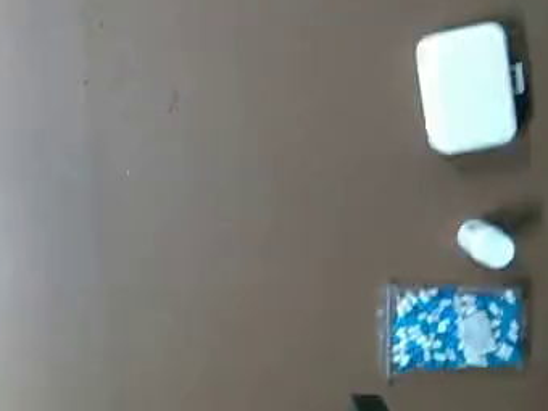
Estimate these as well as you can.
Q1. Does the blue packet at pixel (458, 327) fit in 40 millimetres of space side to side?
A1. no

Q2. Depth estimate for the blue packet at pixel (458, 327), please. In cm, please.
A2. around 61.5 centimetres

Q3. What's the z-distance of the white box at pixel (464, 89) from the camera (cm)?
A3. around 55.4 centimetres

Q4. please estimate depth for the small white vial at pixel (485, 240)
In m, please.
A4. around 0.568 metres

